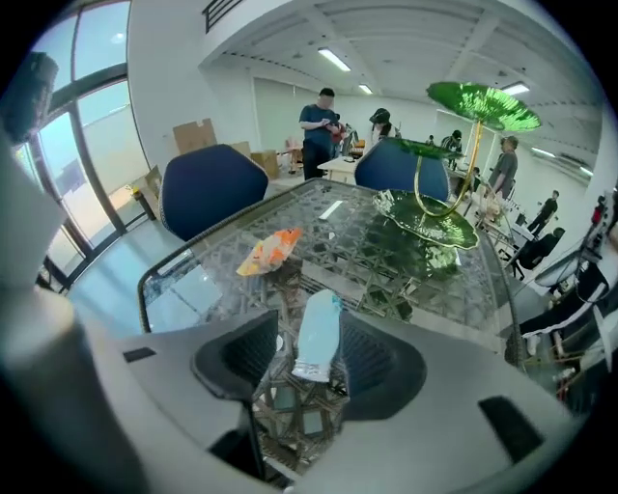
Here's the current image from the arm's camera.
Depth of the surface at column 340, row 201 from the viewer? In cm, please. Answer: That's 41.3 centimeters.
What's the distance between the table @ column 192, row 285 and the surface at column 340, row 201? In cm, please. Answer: roughly 40.7 centimeters
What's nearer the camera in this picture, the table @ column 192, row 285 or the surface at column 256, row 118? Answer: The table @ column 192, row 285 is closer.
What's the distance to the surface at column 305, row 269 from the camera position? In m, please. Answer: The depth is 0.232 meters.
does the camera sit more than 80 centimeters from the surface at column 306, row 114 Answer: Yes.
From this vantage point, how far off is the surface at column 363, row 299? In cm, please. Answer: It's 18.6 centimeters away.
